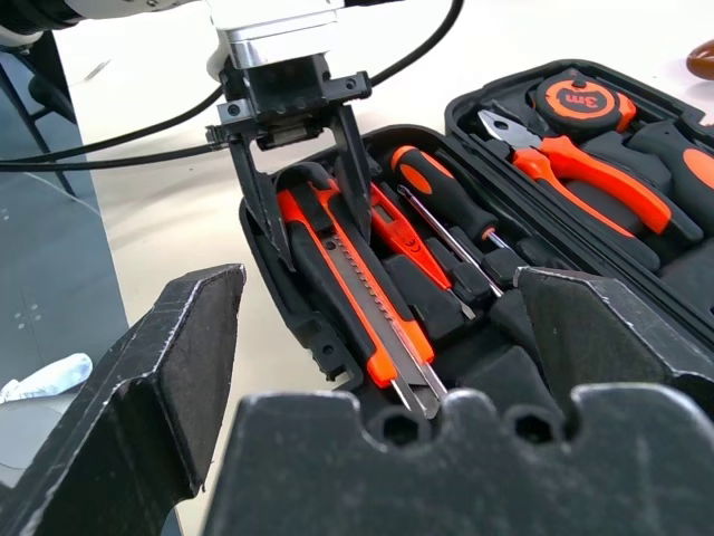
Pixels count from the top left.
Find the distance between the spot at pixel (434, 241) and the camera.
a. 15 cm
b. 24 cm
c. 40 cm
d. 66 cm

b

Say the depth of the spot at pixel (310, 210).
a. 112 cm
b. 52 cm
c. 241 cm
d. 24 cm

d

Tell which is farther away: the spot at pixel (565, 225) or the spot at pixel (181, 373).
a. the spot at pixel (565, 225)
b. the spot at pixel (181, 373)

a

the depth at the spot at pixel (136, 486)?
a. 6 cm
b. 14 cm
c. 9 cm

a

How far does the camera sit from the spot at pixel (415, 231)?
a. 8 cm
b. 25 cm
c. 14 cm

b

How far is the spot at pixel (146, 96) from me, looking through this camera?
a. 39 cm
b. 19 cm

a

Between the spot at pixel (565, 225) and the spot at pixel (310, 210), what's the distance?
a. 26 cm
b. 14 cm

b

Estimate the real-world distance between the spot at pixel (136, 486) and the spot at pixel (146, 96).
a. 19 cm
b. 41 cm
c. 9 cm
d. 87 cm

b

